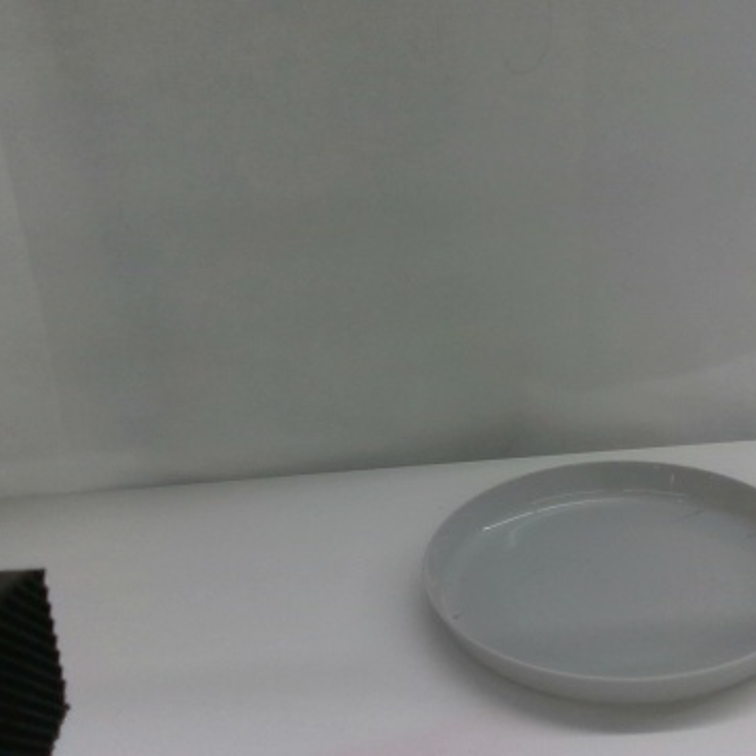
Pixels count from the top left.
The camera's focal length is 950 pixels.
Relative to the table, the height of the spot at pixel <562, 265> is 4.8 inches.
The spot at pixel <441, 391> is 1.8 inches above the table.
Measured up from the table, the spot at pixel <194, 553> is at 0.0 inches.
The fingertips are 7.8 inches off the table.
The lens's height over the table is 10.6 inches.
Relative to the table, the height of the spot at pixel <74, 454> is 1.1 inches.
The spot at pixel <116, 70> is 10.3 inches above the table.
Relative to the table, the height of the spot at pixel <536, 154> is 7.4 inches.
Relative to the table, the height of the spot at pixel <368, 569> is 0.0 inches.
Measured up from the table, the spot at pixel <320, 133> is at 8.4 inches.
